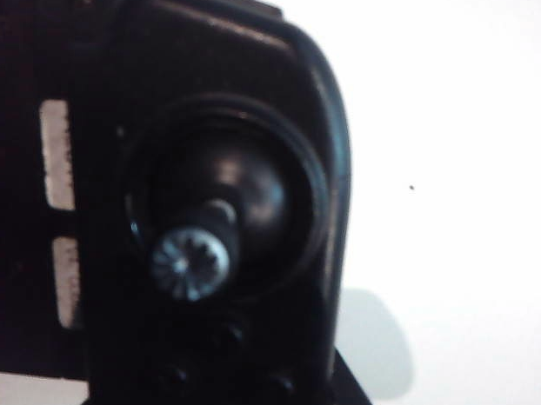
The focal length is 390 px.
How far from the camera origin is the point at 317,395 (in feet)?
0.223

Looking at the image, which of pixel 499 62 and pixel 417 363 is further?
pixel 417 363

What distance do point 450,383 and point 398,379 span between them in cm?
1.4

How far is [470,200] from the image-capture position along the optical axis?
0.092 m

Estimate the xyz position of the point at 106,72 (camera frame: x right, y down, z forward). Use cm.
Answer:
(-2.2, -1.8, 5.5)

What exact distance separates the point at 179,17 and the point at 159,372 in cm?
5.5

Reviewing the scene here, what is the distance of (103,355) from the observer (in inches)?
2.59

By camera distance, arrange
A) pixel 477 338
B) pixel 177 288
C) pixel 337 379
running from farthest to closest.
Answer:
pixel 477 338, pixel 337 379, pixel 177 288

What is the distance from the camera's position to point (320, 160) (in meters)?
0.057

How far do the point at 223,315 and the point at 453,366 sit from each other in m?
0.080

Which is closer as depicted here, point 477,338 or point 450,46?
point 450,46

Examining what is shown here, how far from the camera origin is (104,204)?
0.059 metres

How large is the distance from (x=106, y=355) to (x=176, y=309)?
1.5 centimetres

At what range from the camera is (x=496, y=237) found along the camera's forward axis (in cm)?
9.5

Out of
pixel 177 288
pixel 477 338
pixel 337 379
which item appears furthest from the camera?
pixel 477 338

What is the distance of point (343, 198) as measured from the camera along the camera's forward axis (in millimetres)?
59

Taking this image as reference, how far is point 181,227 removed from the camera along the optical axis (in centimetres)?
5.3

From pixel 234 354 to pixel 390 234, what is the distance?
5.2 centimetres

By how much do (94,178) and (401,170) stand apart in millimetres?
66

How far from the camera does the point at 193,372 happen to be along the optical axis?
0.214 ft

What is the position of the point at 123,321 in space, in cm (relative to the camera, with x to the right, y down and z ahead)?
(-2.3, 1.9, 6.4)

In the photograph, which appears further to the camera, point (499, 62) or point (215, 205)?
point (499, 62)

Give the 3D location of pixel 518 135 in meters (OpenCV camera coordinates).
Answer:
(0.054, -0.015, 0.086)
